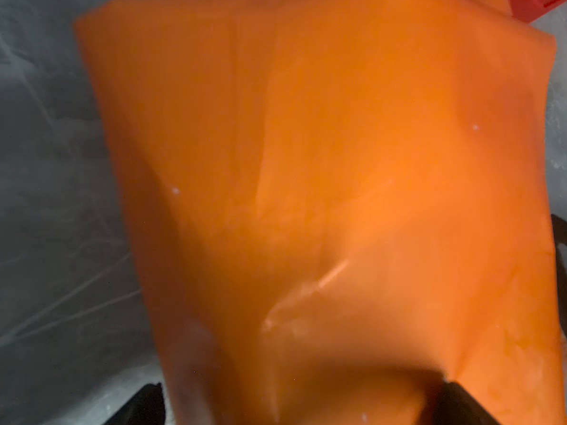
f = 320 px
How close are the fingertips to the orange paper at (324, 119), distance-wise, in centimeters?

7.6 centimeters

